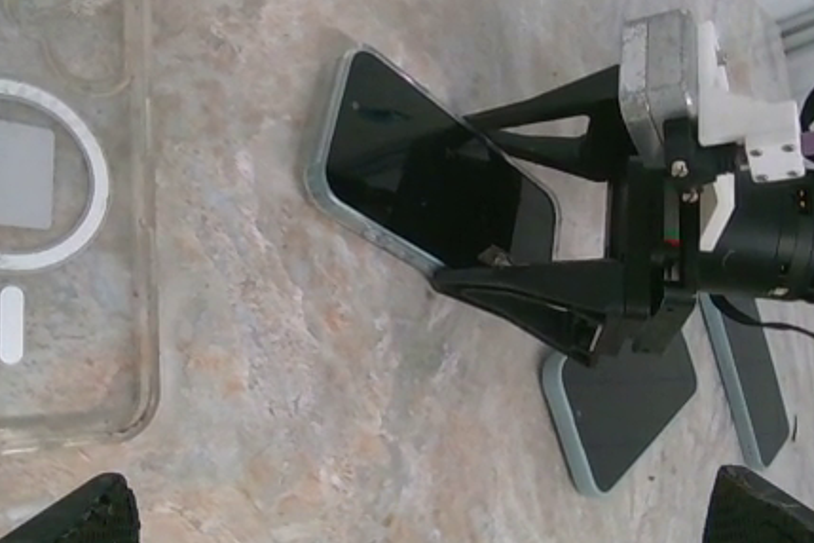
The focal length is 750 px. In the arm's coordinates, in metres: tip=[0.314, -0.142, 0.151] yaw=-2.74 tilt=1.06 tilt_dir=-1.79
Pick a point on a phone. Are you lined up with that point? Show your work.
Phone: at (403, 173)
Where the gripper would land if lowered vertically: (18, 502)
Offset right in the image ≈ 0.125 m
Offset up in the image ≈ 0.126 m
Image right, in the arm's axes = (cos(yaw), sin(yaw)) = (cos(-2.74), sin(-2.74)) = (-0.920, -0.391)
Image up, in the arm's axes = (-sin(yaw), cos(yaw)) = (0.391, -0.920)
Move = offset right * image right + offset up * image up = 0.125 * (-0.920, -0.391) + 0.126 * (0.391, -0.920) = (-0.066, -0.165) m
New position = tip + move = (0.314, -0.142) + (-0.066, -0.165) = (0.248, -0.307) m
Length of the move = sqrt((-0.066)^2 + (-0.165)^2) = 0.178 m
Lined up (within 0.02 m)? 0.178 >= 0.02, so no
